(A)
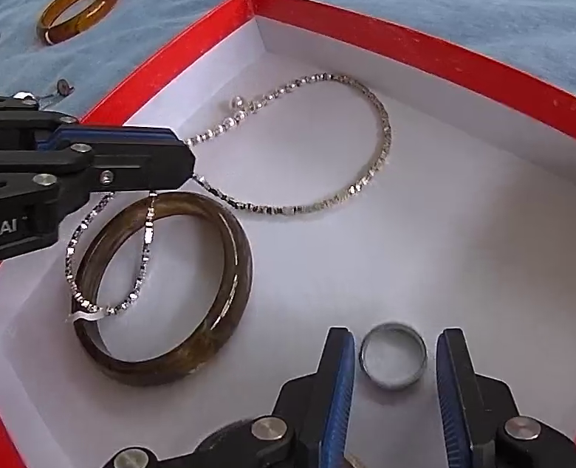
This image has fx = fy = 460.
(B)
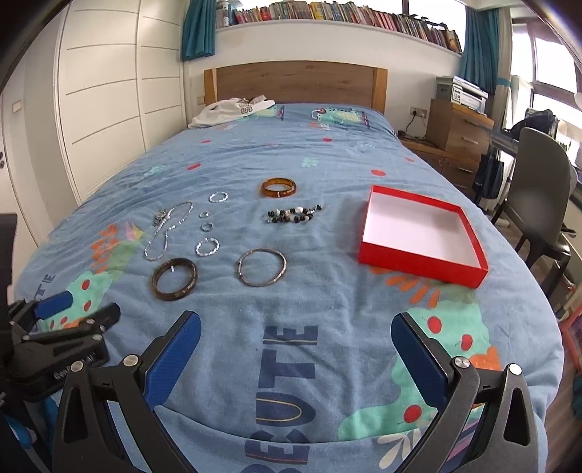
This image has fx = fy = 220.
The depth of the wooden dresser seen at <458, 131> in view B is 1238mm.
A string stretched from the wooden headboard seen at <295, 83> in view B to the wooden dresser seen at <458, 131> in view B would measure 1380mm.
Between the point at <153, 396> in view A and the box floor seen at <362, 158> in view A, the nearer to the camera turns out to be the point at <153, 396> in view A.
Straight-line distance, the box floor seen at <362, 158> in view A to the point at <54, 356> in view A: 147mm.
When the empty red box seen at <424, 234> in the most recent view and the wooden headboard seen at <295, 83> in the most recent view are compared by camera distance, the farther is the wooden headboard.
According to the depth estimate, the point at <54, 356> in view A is 163mm from the camera.
